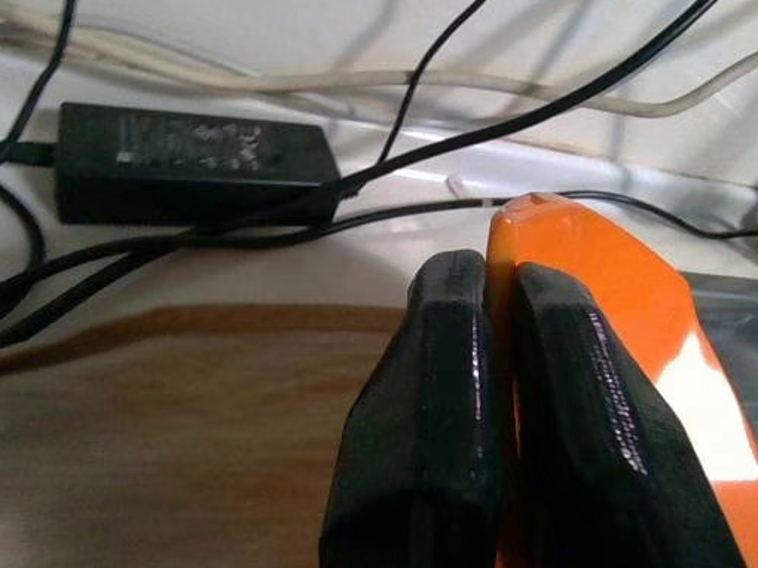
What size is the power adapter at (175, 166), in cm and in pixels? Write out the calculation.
Physical span ≈ 12.9 cm
Endpoints: (53, 162), (337, 173)
Span in the image = sqrt((337 - 53)^2 + (173 - 162)^2) = 284 px
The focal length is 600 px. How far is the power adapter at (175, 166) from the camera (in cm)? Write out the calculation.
Distance from the camera = focal length * physical span / span in the image = 600 * 12.9 / 284 = 27.3 cm
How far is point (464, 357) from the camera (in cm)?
6.5
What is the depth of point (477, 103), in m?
0.384
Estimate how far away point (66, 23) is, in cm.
27.4
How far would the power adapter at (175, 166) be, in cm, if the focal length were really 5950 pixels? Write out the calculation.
Distance from the camera = focal length * physical span / span in the image = 5950 * 12.9 / 284 = 270.3 cm
